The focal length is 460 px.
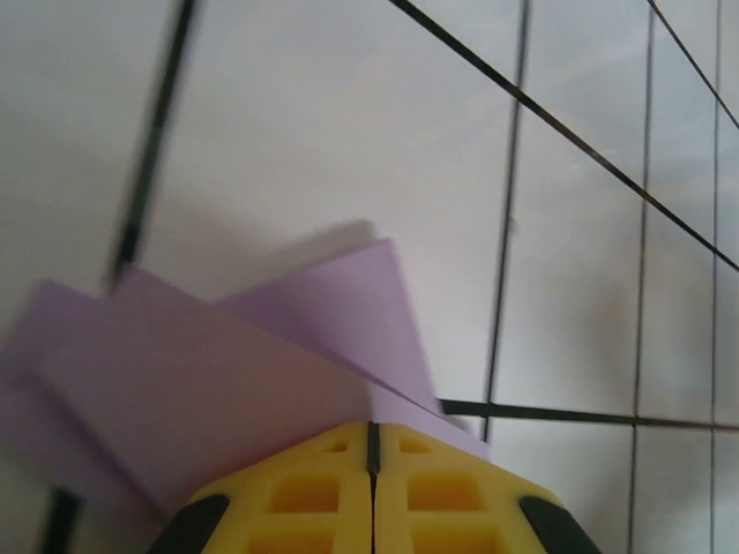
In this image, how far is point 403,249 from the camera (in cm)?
11.3

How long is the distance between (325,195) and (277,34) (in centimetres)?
3.5

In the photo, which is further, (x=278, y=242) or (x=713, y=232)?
(x=713, y=232)

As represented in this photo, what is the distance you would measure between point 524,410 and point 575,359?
3.5 cm

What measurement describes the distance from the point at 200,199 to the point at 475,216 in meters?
0.078

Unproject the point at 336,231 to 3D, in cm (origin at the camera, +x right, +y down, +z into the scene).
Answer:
(-0.7, -1.1, 10.1)

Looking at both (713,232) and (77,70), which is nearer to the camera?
(77,70)

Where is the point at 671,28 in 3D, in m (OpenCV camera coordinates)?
(0.160, -0.132, 0.238)

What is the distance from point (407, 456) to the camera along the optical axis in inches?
2.97

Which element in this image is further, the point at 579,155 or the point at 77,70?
the point at 579,155

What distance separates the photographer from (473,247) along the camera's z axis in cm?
13.0

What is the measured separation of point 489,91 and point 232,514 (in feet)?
0.425

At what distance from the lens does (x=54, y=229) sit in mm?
69

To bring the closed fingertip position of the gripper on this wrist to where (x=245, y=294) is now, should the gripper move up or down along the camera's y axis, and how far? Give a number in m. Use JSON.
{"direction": "up", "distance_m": 0.031}

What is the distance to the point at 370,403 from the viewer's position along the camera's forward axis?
95 mm

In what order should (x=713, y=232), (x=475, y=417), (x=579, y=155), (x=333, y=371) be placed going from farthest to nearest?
(x=713, y=232) → (x=579, y=155) → (x=475, y=417) → (x=333, y=371)

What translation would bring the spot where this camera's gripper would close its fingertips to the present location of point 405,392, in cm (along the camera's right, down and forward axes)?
(0.8, -0.7, 1.6)

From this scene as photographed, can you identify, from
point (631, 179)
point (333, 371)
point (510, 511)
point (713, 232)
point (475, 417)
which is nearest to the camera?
point (510, 511)

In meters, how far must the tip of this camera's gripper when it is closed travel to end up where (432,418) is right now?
0.023

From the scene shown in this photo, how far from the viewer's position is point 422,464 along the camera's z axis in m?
0.073

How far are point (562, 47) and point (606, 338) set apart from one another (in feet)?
0.363

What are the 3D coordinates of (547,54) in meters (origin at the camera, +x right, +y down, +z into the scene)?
(0.064, -0.079, 0.160)

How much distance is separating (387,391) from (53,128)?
77mm

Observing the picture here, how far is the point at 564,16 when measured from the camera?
0.552 feet

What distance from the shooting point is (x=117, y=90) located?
0.247 ft

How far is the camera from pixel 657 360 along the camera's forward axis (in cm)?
20.6

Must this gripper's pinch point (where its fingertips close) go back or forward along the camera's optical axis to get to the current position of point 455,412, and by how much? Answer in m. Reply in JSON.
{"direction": "forward", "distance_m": 0.028}
